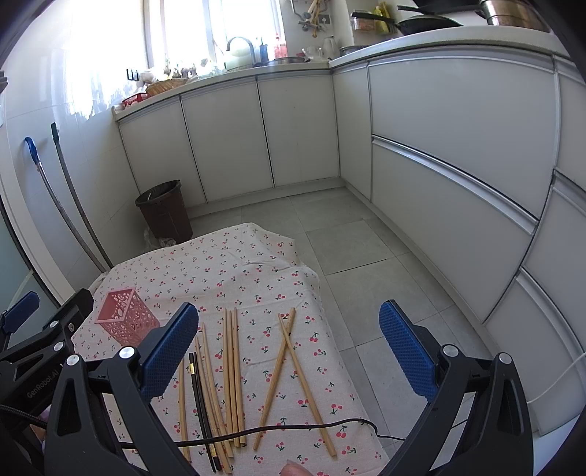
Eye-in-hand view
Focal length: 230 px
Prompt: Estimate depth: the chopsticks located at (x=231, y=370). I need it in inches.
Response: Around 11.3 inches.

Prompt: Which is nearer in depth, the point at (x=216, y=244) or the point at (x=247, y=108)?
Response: The point at (x=216, y=244).

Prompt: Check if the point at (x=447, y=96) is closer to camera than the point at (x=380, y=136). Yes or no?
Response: Yes.

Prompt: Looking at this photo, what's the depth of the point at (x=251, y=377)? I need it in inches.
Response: Around 11.1 inches.

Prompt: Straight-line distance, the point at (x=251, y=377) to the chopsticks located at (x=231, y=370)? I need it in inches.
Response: Around 1.3 inches.

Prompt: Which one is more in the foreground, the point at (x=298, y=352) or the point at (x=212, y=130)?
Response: The point at (x=298, y=352).

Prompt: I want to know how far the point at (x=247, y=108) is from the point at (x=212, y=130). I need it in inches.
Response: Around 8.4 inches.

